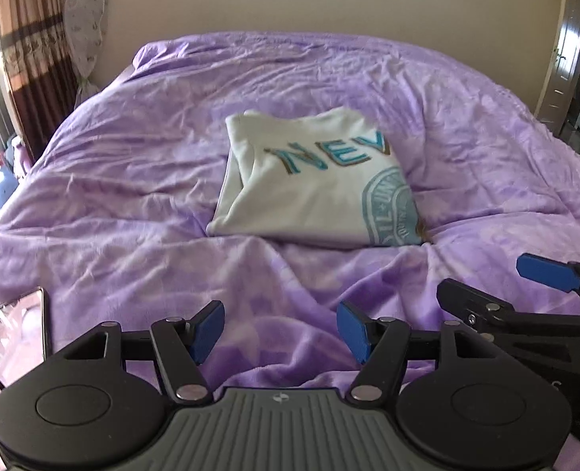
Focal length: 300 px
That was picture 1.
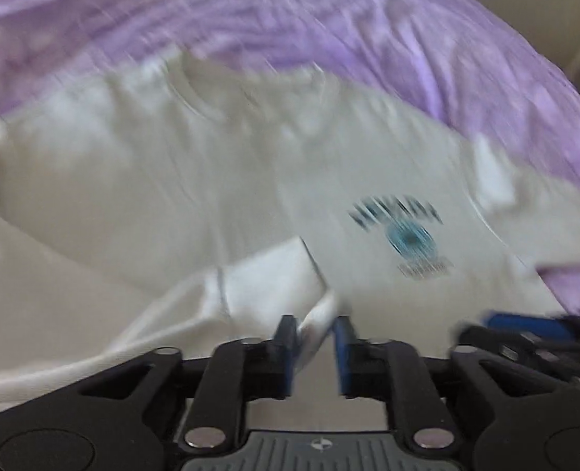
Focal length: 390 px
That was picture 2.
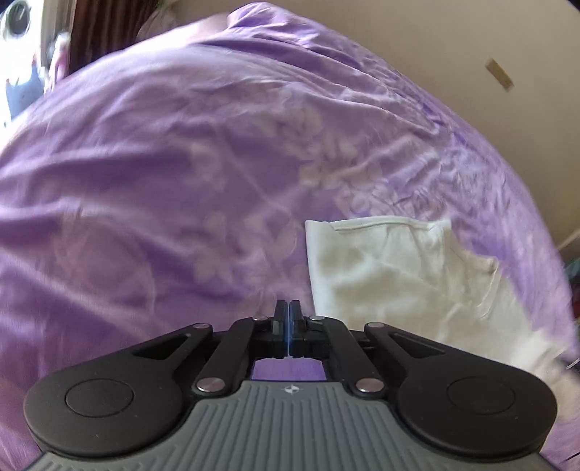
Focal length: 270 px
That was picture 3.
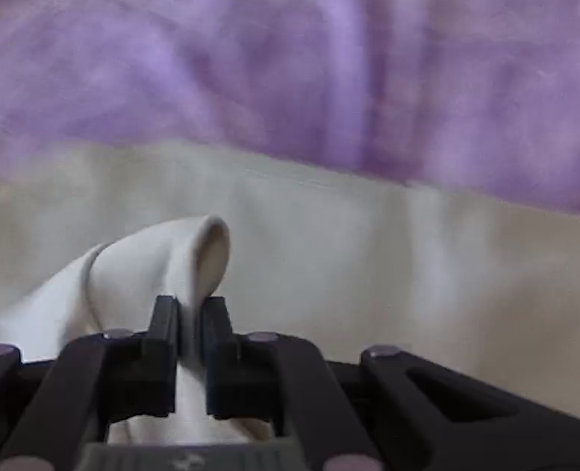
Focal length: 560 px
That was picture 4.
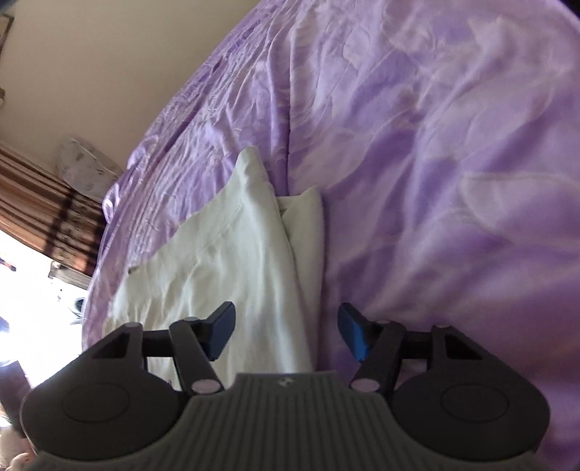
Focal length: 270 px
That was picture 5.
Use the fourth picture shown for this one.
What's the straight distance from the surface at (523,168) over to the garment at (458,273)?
Approximately 76 mm.
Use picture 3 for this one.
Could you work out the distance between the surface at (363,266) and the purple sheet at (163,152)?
Approximately 191 mm.
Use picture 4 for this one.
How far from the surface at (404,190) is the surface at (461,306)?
Approximately 76 mm.
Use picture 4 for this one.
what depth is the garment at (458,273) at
Approximately 259 mm.
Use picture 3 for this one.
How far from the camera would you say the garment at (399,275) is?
Approximately 253 mm.
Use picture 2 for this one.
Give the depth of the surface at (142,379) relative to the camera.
Approximately 85 mm.
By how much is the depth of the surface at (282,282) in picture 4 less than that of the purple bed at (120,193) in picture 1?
43 mm.
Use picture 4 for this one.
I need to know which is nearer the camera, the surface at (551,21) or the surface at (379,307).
The surface at (379,307).
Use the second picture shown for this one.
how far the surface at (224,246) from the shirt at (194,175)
Approximately 66 mm.
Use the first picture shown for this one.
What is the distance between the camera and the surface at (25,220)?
Approximately 254 mm.
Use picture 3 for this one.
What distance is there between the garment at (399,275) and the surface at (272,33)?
Approximately 505 mm.
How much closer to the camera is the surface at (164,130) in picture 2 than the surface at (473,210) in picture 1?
66 mm.
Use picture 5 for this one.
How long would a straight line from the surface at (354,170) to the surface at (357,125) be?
Approximately 39 mm.
